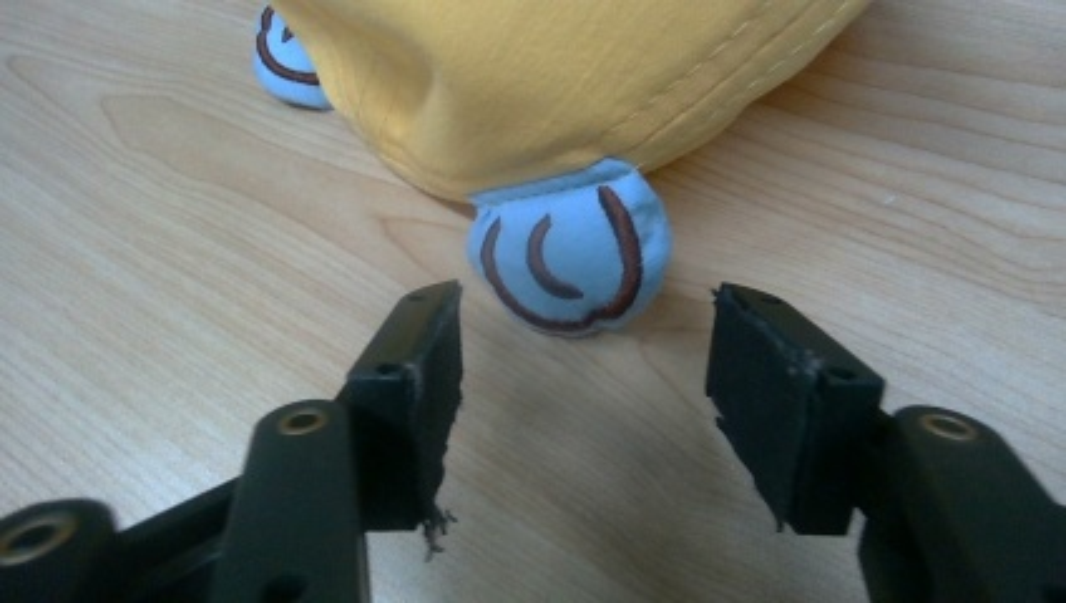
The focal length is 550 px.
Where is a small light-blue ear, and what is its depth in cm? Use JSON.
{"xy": [566, 244], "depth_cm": 10.6}
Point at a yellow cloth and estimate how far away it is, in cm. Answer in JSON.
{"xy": [494, 94], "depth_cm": 9.0}
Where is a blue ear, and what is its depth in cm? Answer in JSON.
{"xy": [282, 66], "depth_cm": 16.7}
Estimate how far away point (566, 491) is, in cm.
11.1
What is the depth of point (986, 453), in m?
0.061
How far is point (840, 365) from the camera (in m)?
0.069
